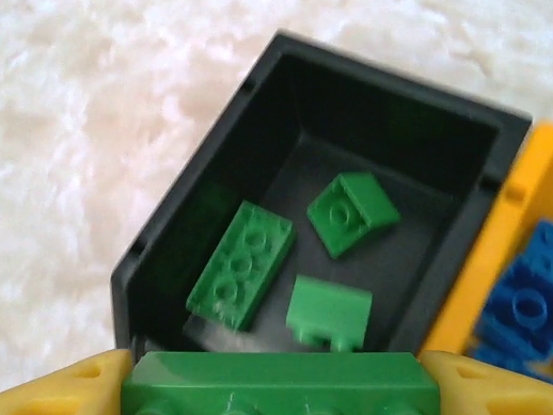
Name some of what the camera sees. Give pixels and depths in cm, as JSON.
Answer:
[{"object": "orange bin", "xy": [517, 203], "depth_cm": 15.8}, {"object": "green brick", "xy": [282, 389], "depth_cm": 7.4}, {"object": "black bin", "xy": [399, 82], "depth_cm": 18.7}]

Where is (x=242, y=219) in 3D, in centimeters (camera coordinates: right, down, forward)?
(-1.9, 0.7, 23.3)

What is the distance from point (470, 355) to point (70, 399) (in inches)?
6.89

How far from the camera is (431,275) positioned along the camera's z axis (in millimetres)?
154

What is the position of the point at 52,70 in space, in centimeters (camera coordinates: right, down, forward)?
(-18.1, -11.1, 33.3)

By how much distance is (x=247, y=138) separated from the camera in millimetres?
208

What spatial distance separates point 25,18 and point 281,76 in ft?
0.946

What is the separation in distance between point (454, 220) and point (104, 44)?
29.9 cm

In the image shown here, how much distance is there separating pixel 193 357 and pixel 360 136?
179 mm

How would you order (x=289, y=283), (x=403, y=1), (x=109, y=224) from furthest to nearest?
(x=403, y=1), (x=109, y=224), (x=289, y=283)

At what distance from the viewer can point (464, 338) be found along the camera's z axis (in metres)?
0.144

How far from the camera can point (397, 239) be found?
0.237m

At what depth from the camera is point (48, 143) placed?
308 mm

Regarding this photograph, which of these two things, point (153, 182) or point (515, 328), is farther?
point (153, 182)

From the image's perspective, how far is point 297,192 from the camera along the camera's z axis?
257 millimetres

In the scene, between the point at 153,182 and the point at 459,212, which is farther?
the point at 153,182

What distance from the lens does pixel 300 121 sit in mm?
256

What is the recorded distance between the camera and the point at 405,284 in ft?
0.746
